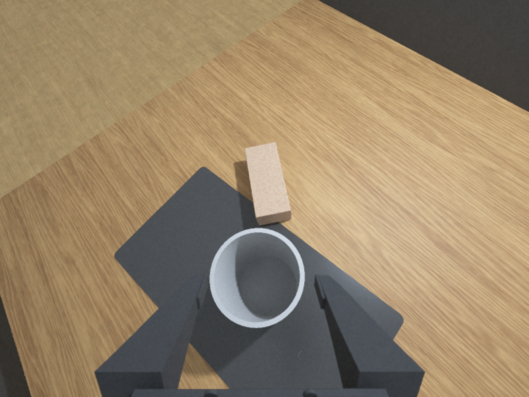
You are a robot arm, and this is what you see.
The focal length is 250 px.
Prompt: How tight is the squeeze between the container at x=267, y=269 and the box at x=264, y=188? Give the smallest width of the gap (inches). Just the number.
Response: 2

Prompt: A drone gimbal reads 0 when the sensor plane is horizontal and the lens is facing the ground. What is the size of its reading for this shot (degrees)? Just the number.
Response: 25

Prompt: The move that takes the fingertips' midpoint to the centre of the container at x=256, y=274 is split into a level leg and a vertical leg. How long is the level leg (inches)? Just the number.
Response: 1

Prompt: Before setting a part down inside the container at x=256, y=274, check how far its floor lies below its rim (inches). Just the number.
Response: 5

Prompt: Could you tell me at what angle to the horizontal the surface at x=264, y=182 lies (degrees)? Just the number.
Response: 0

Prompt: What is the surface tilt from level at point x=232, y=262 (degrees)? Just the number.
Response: 89

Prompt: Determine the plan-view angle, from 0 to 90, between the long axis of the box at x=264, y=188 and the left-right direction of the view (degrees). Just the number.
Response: 80

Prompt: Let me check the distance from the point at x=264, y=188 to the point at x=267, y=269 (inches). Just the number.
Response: 5

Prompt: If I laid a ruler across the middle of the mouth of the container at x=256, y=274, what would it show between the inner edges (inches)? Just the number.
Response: 4

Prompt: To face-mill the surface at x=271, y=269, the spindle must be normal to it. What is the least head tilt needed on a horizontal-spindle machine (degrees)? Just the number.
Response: 90

